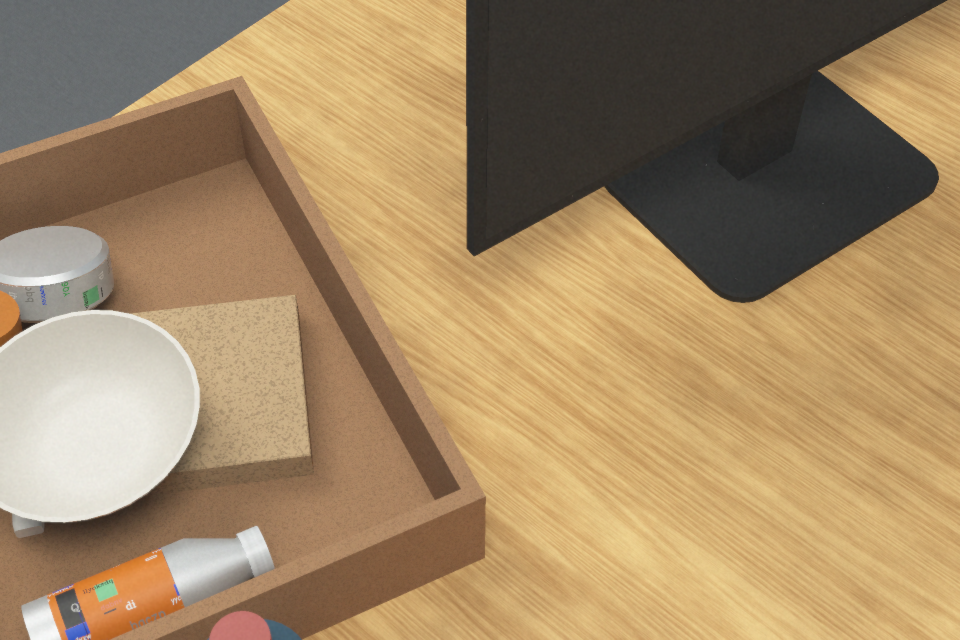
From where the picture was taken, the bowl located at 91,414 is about 89.3 centimeters away.
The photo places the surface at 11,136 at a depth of 205.8 centimeters.
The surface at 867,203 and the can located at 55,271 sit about 58.7 centimeters from each other.
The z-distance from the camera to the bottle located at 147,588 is 80.1 centimeters.
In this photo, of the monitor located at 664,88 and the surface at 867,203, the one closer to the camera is the monitor located at 664,88.
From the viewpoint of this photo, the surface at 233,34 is 219.9 centimeters away.
